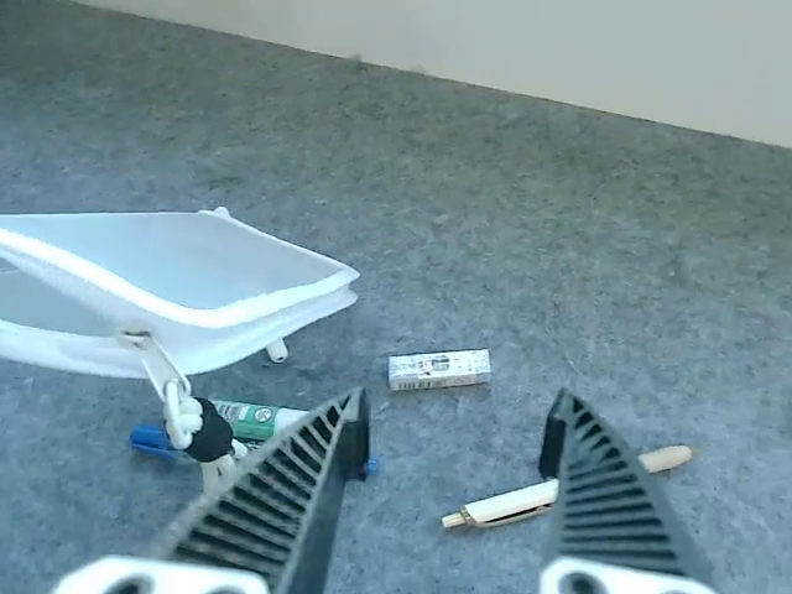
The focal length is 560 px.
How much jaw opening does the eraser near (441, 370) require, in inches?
0.8 inches
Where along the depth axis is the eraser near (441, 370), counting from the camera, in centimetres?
32.6 centimetres
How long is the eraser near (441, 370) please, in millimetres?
60 millimetres
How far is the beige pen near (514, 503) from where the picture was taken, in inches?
11.4 inches
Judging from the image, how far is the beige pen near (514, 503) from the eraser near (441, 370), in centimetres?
8.2 centimetres
